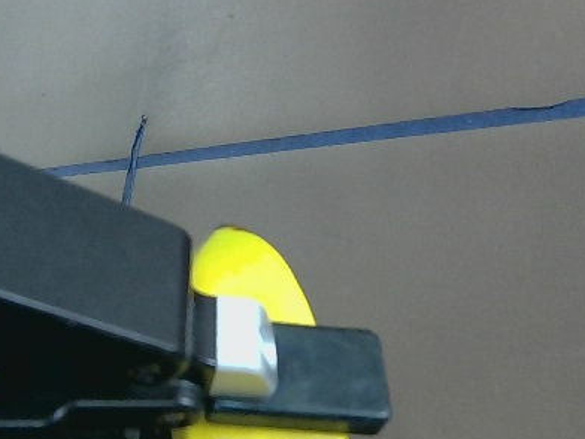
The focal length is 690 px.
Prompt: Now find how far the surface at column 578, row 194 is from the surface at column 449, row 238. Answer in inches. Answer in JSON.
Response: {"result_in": 2.5}

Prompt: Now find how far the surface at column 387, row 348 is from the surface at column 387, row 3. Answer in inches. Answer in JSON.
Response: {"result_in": 8.5}

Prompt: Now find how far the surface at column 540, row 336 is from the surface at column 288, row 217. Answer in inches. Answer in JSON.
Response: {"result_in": 6.5}

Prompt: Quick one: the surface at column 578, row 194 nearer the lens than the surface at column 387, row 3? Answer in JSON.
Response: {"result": true}

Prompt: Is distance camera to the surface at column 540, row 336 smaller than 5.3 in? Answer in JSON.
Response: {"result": false}

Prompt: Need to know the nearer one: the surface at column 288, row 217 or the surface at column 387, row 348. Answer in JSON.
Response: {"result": "surface at column 387, row 348"}

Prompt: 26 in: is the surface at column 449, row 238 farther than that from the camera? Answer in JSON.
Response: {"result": false}

